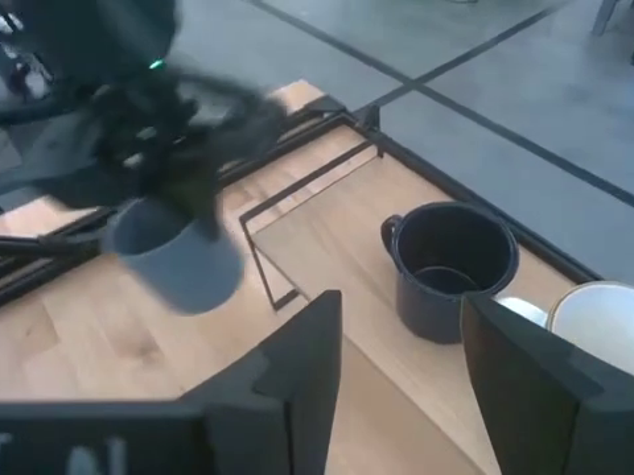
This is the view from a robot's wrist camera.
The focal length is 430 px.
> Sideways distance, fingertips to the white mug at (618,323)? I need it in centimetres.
right by 14.5 cm
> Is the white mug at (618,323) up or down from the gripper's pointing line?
down
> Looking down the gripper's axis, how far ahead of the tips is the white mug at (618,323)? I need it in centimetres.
about 13.7 cm
